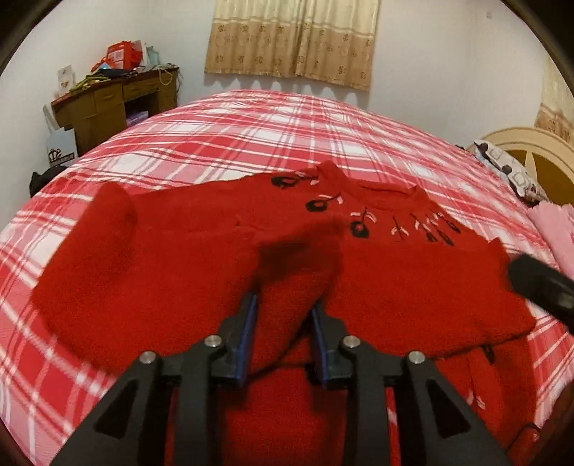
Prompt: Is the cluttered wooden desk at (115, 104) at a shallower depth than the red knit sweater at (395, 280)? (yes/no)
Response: No

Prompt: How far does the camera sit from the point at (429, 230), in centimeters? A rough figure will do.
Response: About 20cm

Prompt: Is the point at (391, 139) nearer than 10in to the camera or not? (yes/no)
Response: No

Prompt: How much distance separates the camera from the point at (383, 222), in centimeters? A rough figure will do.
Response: About 20cm

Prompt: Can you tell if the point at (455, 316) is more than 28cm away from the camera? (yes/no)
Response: No

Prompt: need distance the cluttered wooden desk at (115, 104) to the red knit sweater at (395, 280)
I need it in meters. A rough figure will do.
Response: About 1.59m

